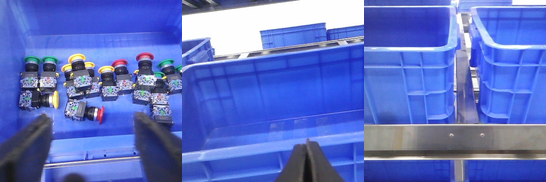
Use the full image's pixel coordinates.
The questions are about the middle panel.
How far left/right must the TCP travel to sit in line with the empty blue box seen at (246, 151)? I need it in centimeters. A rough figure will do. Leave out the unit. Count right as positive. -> -5
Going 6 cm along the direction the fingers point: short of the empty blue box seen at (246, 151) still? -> yes
